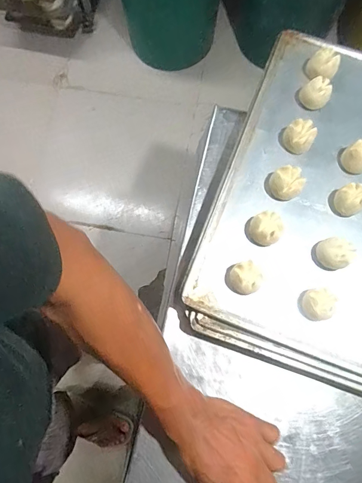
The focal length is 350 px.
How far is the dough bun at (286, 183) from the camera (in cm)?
45.8
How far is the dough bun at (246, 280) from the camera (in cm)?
42.4
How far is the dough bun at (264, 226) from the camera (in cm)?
44.6
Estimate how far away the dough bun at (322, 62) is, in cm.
50.1
